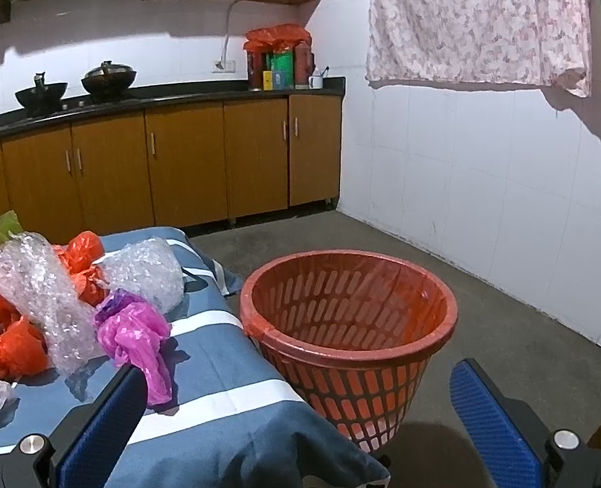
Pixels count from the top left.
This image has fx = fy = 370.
How much further from the lens than the spot at pixel 105,330 is the spot at pixel 272,216? Answer in m. Digits only.
Answer:
1.97
Need depth of the spot at pixel 33,407 from the camera. Answer in m. Digits only.
Answer:
0.26
Give me the depth of the spot at pixel 444,205. Answer in m. Digits only.
Answer:
1.64
Does the spot at pixel 122,80 appear closer to the camera than the spot at pixel 322,46 in this picture? Answer yes or no.
Answer:
yes
How far is the spot at pixel 132,109 from where the picture was taken? Answer in m. Digits only.
Answer:
1.58
